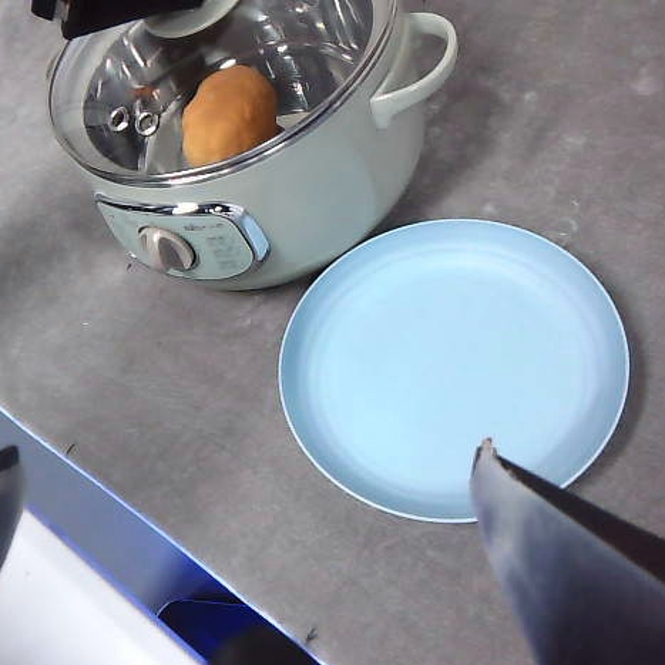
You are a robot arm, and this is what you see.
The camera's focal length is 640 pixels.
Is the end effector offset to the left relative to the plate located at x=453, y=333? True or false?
true

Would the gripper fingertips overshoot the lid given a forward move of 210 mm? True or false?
false

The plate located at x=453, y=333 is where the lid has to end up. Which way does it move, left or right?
right

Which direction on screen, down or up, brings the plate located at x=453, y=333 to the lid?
up

